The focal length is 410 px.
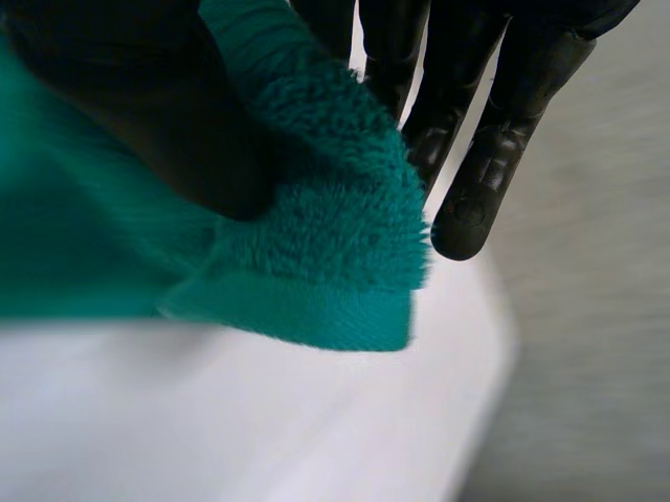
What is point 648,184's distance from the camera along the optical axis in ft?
1.698

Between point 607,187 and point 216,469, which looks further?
point 607,187

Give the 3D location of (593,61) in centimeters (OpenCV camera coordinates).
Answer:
(32.7, -23.3, 51.0)

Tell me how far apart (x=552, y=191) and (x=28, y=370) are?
0.617 metres

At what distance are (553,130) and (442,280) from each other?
25.9cm

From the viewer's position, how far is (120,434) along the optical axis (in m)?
0.210

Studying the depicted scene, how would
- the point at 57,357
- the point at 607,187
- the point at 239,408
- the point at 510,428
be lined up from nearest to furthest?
the point at 57,357 < the point at 239,408 < the point at 607,187 < the point at 510,428

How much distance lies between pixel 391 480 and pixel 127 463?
249 mm

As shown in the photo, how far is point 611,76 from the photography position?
1.655 ft

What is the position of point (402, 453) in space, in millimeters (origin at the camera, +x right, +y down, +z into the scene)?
(68, 197, 392)

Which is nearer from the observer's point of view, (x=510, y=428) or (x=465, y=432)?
(x=465, y=432)

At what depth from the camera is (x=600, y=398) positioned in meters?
0.631

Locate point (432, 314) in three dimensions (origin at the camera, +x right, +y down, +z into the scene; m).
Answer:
(0.122, 0.080, 0.495)

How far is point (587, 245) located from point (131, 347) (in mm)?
593

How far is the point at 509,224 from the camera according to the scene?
63.2 cm

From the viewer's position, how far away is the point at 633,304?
0.566 m

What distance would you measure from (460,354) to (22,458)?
18.04 inches

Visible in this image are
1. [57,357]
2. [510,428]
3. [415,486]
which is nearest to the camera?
[57,357]

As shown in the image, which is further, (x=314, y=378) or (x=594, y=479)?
(x=594, y=479)

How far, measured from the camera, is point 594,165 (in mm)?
545

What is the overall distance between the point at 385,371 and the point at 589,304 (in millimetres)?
387

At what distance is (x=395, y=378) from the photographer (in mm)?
405

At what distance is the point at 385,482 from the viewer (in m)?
0.365
